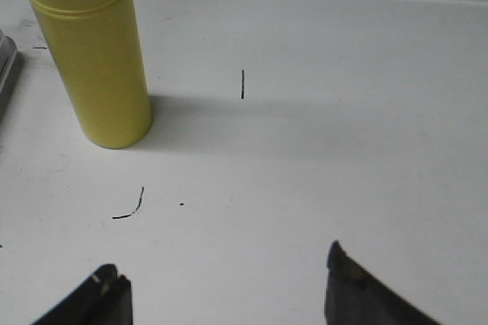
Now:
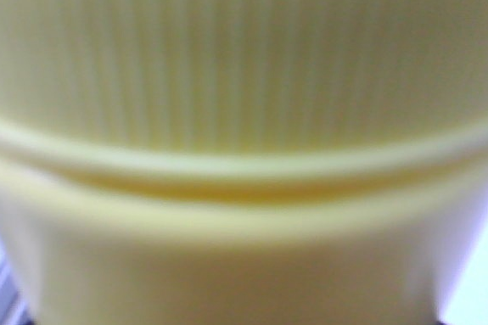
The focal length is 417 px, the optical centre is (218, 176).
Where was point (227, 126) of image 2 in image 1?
out of view
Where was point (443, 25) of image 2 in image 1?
out of view
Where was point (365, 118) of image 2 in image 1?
out of view
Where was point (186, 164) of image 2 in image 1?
out of view
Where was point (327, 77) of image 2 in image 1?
out of view
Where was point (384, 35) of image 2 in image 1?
out of view
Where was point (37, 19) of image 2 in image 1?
out of view
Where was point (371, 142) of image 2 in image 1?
out of view
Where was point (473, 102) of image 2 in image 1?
out of view
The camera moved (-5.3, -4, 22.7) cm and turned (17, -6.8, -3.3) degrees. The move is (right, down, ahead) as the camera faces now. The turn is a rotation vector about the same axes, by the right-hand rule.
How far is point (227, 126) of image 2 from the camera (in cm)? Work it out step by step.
Match in image 1: out of view, so can't triangulate
Depth ≈ 6.5 cm
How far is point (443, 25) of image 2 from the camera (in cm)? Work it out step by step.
Match in image 1: out of view, so can't triangulate
Depth ≈ 6.5 cm
